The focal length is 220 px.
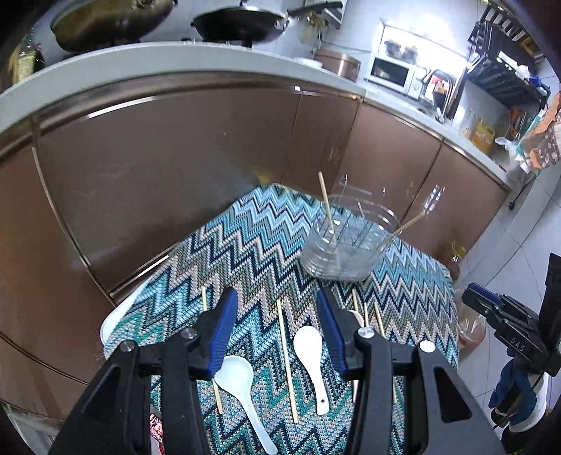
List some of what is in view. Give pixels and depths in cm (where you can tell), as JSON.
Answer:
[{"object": "clear plastic utensil holder", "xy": [351, 242]}, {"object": "loose chopstick", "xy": [286, 361], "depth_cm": 26.5}, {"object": "zigzag cloth", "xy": [252, 238], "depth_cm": 42.9}]

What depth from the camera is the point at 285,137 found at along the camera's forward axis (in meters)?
0.540

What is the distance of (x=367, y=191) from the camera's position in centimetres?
110.9

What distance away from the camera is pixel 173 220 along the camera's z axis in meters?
0.377

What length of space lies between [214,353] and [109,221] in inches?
11.86

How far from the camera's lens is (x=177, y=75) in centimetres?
21.4

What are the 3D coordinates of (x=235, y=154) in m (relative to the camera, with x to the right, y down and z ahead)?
(-0.088, -0.171, 0.424)

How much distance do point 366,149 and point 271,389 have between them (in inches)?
43.61

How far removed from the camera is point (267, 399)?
22.0cm

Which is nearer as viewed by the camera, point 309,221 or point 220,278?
point 220,278

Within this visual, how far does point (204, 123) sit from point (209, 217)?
21.6 centimetres

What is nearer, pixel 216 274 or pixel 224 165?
pixel 216 274

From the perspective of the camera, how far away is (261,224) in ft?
1.525

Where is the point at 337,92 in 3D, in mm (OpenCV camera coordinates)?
(217, -517, 630)

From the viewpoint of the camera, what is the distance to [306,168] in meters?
0.772

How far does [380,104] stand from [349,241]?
0.914 m

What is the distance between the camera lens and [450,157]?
0.728 metres

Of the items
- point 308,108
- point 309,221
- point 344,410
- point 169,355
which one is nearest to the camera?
point 169,355
